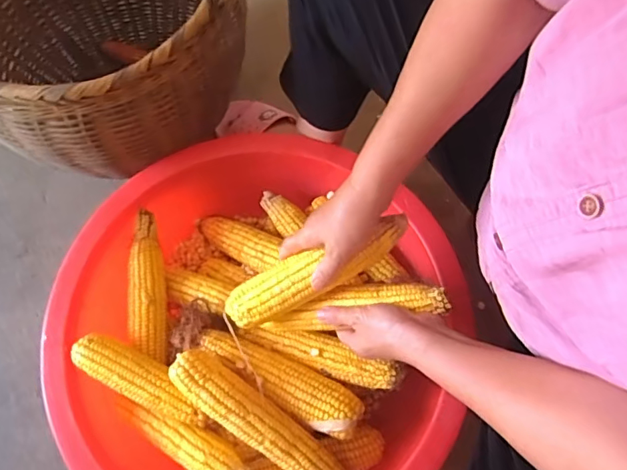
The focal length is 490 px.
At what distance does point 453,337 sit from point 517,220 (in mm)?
166

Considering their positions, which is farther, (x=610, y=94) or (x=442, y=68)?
(x=442, y=68)

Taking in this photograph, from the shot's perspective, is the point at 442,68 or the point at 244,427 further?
the point at 244,427

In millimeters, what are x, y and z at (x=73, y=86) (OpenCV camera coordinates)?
(-264, -163, 528)

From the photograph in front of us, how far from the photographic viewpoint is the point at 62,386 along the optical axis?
0.58m

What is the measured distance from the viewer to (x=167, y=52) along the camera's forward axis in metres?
0.55

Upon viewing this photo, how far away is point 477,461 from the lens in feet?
1.26

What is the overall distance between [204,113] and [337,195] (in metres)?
0.30

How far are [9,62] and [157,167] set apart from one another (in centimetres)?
34.8

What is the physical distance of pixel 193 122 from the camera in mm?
661

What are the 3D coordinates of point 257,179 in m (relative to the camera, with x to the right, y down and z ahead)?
(-0.084, -0.082, 0.733)

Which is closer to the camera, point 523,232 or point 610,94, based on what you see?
point 610,94

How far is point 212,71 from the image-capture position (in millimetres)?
617

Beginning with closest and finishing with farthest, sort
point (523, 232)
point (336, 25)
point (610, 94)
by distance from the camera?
point (610, 94) → point (523, 232) → point (336, 25)

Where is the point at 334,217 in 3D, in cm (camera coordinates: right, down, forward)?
(1.9, -1.7, 46.2)

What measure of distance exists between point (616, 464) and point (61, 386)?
1.831ft

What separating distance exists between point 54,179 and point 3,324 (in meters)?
0.25

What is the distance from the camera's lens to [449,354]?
418mm

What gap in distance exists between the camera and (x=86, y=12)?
0.84 m

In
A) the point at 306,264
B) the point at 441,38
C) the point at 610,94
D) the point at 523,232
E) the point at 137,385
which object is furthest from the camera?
the point at 137,385

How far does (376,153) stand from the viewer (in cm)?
42.6

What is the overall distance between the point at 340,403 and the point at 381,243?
196 millimetres

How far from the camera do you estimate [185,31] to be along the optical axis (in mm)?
560
